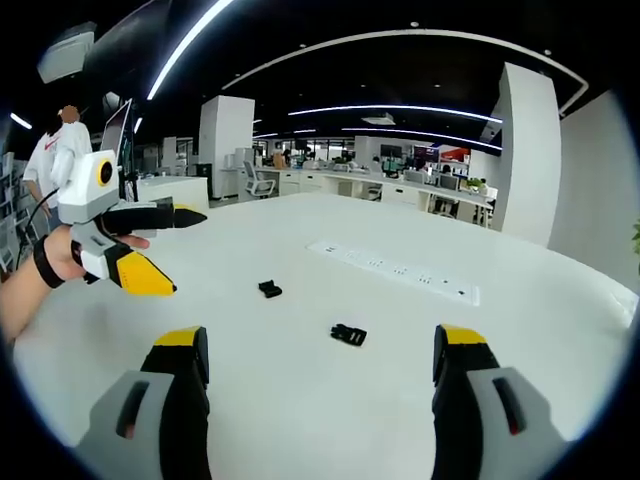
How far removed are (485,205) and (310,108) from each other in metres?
4.356

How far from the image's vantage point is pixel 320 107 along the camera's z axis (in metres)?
4.287

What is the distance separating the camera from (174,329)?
160 mm

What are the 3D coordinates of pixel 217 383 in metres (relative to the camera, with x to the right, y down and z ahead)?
(-0.079, 0.113, 0.118)

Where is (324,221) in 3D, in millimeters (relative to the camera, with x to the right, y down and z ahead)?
(12, -40, 541)

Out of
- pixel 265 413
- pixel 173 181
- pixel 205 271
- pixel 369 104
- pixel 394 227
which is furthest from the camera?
pixel 369 104

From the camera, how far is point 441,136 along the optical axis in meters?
4.346

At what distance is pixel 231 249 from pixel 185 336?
0.286 m

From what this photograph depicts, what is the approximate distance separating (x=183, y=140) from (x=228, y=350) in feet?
20.061

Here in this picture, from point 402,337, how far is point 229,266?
0.822 ft

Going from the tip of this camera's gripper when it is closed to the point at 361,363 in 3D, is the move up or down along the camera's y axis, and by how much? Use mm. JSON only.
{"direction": "down", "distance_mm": 51}

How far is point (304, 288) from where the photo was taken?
25.7 centimetres

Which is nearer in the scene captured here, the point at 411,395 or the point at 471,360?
the point at 471,360

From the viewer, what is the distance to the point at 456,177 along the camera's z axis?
3108 millimetres

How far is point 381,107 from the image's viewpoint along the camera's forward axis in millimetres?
3904

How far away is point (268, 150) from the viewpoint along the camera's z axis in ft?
15.987

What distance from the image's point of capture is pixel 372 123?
449.5 centimetres

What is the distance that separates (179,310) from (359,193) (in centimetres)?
298.8

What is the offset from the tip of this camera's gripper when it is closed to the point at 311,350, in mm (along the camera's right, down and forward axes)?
(-19, 44, 37)

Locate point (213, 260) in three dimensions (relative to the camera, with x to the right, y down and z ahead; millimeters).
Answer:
(-171, 38, 306)

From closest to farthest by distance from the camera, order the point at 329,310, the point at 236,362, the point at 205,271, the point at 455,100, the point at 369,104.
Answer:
1. the point at 236,362
2. the point at 329,310
3. the point at 205,271
4. the point at 455,100
5. the point at 369,104

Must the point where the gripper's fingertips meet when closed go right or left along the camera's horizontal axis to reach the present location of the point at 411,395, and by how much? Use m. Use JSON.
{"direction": "right", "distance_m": 0.059}

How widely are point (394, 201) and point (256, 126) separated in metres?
4.625

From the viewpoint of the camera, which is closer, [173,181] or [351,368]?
[351,368]

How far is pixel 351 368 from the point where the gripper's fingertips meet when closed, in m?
0.057

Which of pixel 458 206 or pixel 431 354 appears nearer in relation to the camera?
pixel 431 354

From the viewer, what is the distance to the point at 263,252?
34.8 cm
